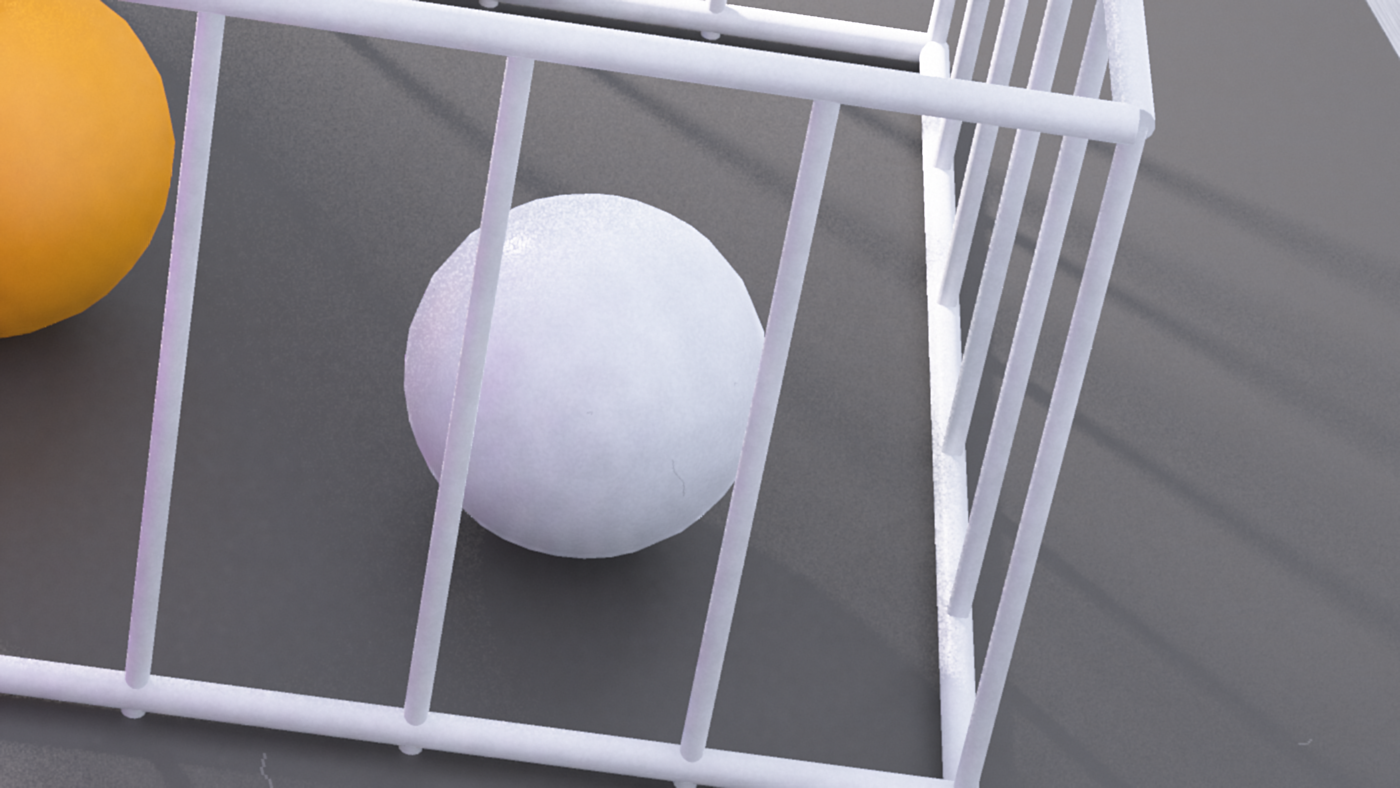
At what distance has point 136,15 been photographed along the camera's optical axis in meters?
0.95

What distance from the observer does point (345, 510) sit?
833 millimetres

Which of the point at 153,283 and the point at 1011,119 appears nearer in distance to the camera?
the point at 1011,119

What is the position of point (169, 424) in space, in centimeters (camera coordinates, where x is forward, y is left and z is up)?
(74.4, 8.4, -0.5)

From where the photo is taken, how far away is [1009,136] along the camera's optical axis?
96.3 cm

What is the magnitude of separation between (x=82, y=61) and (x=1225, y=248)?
0.25m

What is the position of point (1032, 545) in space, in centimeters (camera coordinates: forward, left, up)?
(75.5, -5.3, -2.4)

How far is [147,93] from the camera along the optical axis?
837mm

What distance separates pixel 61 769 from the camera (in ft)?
2.52

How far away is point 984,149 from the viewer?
0.88m

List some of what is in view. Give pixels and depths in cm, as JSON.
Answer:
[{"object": "ball", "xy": [592, 376], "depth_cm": 79.1}]

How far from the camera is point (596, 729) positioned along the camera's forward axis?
0.80m

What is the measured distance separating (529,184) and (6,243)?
136 millimetres

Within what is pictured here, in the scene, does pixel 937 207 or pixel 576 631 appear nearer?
pixel 576 631

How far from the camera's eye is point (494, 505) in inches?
31.72

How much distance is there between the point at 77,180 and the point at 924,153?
0.20 meters

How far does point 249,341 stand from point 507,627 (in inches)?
3.49

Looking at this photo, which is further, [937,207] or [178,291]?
[937,207]
